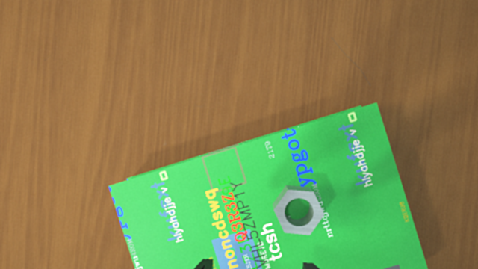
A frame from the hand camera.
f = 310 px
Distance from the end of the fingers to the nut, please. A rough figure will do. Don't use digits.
Fifty millimetres.
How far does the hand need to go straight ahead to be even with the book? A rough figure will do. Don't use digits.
Fifty millimetres.
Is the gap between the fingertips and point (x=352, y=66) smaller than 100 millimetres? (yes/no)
No.
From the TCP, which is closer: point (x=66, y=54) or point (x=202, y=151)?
Point (x=202, y=151).
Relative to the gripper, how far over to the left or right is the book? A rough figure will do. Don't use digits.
Five millimetres to the left.
